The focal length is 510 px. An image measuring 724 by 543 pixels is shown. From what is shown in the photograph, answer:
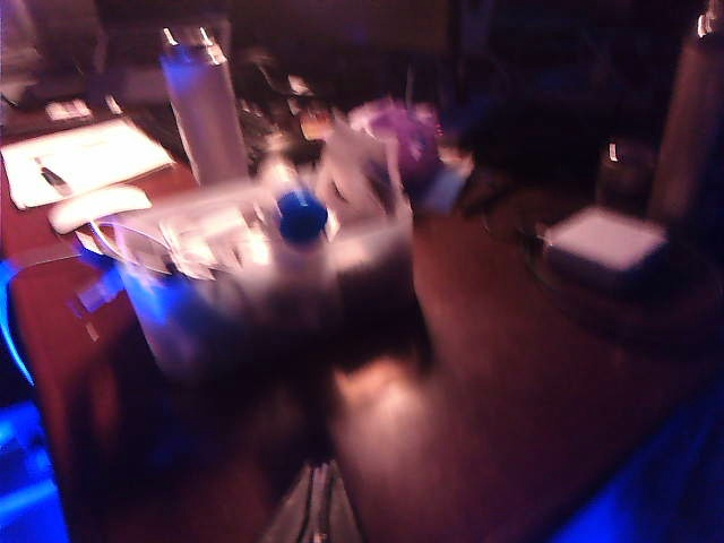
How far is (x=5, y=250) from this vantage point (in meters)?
0.595

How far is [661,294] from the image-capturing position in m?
0.426

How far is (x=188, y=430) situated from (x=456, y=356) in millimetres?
193

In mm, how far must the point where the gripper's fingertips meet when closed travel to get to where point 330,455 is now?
231

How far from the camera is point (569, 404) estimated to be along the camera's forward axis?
0.334 m

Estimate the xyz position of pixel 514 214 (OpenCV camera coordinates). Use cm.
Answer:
(16.1, -6.1, 57.0)

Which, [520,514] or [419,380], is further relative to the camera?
[419,380]

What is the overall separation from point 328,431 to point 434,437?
0.068 metres

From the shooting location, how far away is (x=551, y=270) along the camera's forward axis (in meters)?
0.467

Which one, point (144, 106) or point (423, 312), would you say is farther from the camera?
point (144, 106)

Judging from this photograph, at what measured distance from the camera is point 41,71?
4.634 feet

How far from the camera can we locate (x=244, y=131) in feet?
2.655

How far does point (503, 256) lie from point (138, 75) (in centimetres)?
98.8

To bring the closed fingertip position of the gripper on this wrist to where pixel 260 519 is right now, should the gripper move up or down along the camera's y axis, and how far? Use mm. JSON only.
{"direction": "down", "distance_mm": 99}

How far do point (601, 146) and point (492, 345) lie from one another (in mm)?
445

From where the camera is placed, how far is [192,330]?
0.357 metres

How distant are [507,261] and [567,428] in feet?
0.659

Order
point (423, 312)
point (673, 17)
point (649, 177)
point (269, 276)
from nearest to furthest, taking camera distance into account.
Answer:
point (269, 276)
point (423, 312)
point (649, 177)
point (673, 17)

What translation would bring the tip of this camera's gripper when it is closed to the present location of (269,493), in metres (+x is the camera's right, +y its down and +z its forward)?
(-0.047, 0.090, 0.198)

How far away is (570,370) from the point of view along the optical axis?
361mm

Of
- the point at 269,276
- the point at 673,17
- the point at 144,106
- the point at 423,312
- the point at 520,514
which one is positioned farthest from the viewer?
the point at 144,106

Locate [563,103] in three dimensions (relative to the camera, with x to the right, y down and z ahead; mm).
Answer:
(324, -276, 857)

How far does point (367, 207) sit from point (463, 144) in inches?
14.20

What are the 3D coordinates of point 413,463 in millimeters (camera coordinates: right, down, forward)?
(27, 114, 304)

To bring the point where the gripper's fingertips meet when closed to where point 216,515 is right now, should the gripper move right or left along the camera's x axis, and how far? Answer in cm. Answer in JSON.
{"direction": "left", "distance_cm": 7.5}

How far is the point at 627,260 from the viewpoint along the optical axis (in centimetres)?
42.5

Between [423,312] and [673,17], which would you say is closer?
[423,312]
